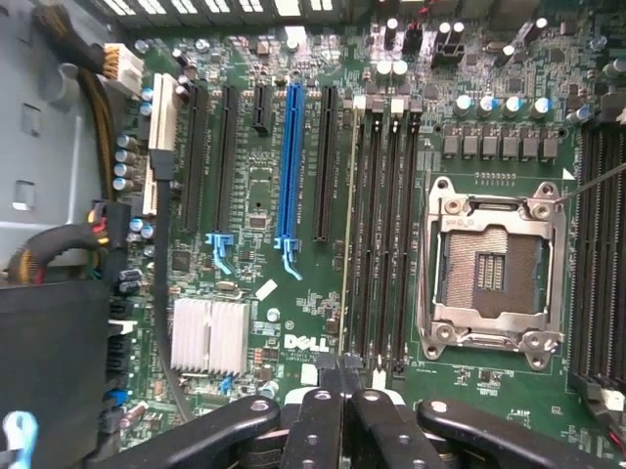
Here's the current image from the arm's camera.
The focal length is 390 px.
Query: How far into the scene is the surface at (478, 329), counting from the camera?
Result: 20.9 centimetres from the camera.
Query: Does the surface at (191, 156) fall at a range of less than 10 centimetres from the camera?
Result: No.
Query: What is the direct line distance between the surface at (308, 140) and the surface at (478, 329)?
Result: It comes to 14.5 centimetres.
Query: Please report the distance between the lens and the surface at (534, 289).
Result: The surface at (534, 289) sits about 20.8 centimetres away.
